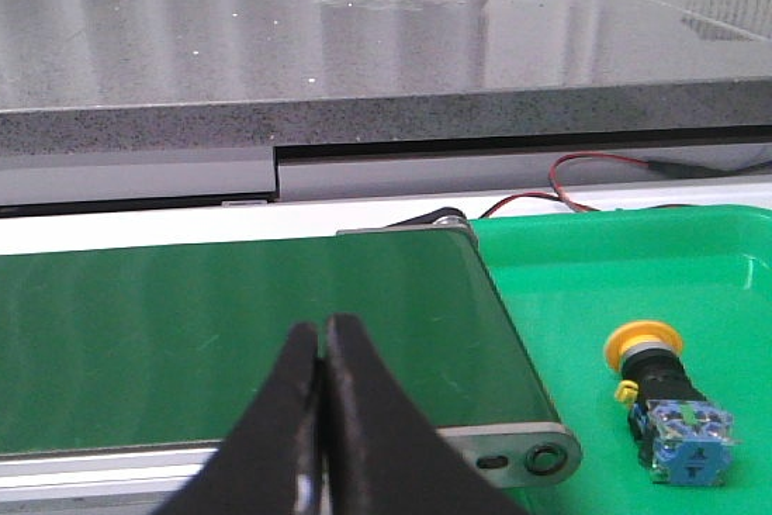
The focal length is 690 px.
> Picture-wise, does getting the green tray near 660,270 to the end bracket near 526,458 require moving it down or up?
down
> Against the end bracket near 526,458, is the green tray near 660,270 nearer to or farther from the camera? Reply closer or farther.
farther
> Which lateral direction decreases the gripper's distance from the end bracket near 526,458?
right
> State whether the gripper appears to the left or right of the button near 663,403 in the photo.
left
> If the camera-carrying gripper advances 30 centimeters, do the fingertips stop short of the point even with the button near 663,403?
nope
